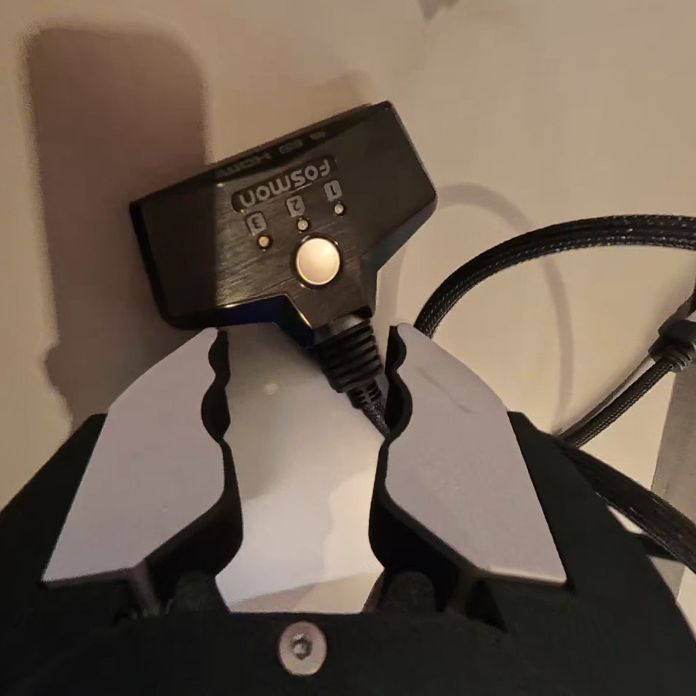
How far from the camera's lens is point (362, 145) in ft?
0.438

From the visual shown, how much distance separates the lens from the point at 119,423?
0.084 m

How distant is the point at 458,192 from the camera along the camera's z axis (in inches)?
6.67

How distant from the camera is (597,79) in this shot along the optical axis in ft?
0.597

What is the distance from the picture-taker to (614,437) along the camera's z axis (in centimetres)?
23.5

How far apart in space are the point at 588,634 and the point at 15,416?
6.16 inches

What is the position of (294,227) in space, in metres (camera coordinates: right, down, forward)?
(-0.017, -0.036, 0.128)

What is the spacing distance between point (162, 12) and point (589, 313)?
20.6 centimetres

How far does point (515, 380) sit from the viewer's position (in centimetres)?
20.1

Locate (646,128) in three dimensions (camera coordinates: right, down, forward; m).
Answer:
(0.127, -0.094, 0.197)

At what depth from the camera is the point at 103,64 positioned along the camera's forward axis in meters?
0.117

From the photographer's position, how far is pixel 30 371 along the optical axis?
125mm

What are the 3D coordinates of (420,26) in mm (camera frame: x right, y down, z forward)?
(23, -110, 150)

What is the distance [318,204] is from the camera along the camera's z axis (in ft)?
0.425
